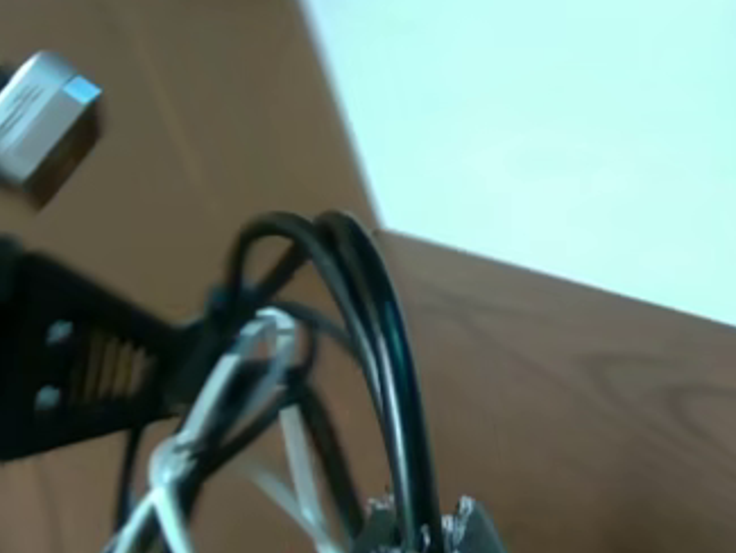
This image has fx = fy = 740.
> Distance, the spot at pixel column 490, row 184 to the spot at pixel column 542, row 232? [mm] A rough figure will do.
85 mm.
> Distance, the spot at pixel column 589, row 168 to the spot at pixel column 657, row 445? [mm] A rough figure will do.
274 mm.
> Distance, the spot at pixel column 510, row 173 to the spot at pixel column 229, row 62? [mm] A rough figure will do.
401 mm.
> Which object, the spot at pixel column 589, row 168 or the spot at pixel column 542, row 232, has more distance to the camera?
The spot at pixel column 542, row 232.
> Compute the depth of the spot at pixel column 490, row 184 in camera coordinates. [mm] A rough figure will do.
821 mm.
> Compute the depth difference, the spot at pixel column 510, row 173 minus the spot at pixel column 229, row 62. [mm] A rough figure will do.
-172 mm.
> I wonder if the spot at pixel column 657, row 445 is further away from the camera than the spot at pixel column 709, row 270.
No.
